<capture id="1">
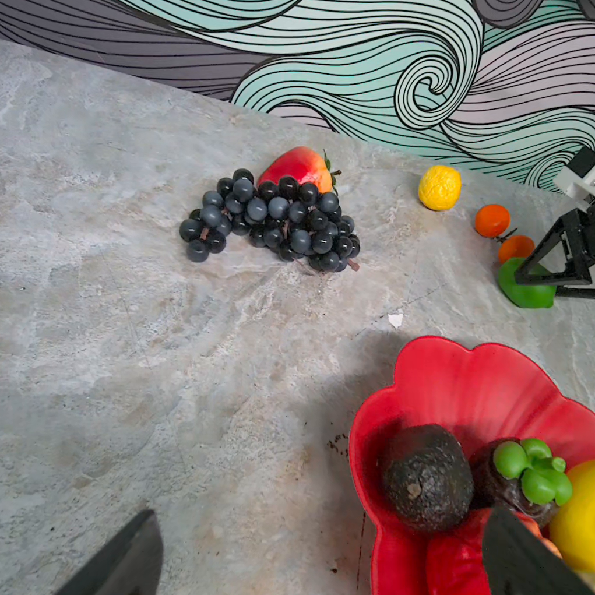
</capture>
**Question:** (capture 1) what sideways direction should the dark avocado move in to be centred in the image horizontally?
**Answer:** left

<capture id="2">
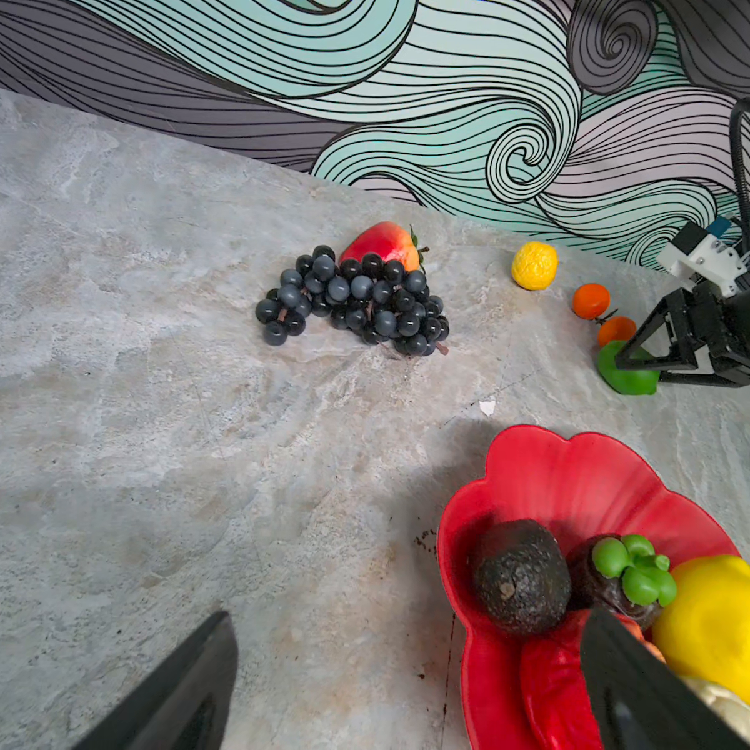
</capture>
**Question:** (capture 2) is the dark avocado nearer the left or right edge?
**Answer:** right

